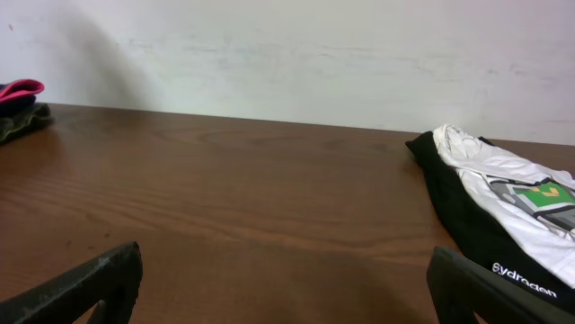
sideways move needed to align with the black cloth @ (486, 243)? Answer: 21.6 cm right
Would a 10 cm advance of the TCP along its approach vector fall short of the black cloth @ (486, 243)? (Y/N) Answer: Y
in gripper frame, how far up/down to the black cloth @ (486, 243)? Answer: 13.9 cm down
